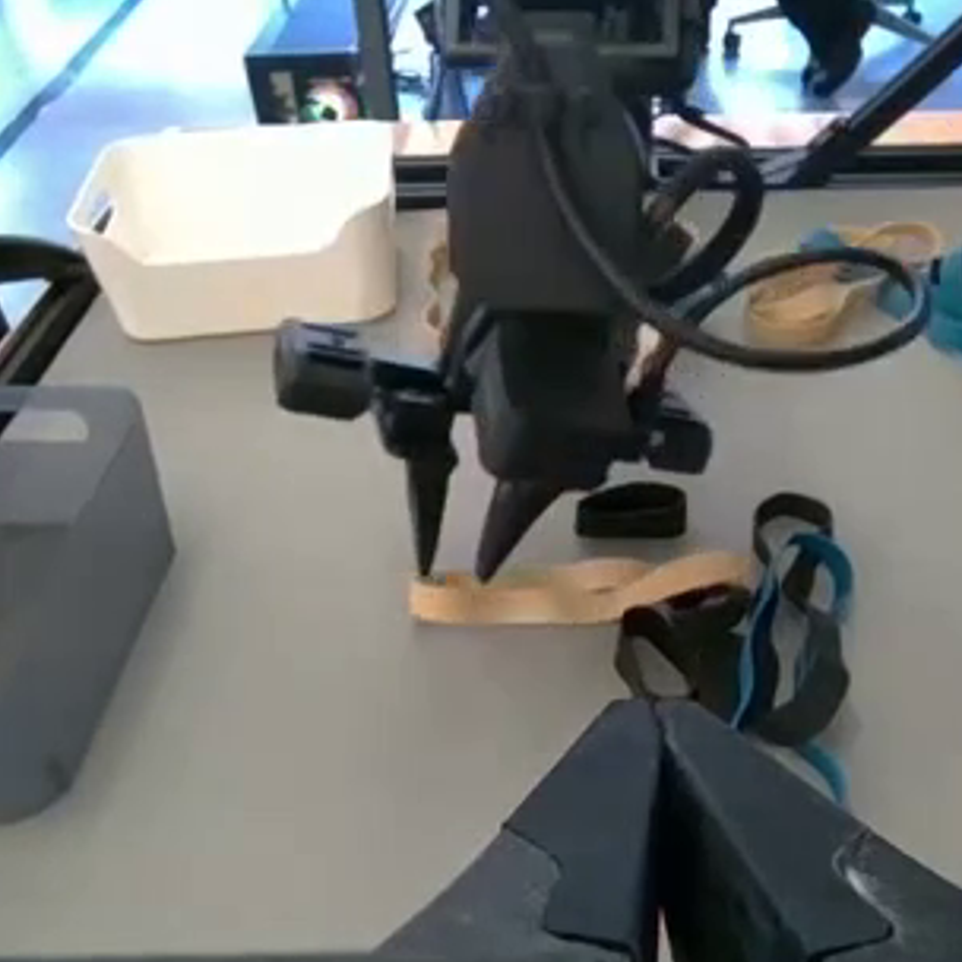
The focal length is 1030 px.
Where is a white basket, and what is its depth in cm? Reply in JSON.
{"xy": [226, 219], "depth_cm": 73.9}
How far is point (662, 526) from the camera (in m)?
0.51
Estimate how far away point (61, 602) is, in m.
0.40
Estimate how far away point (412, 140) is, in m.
0.86
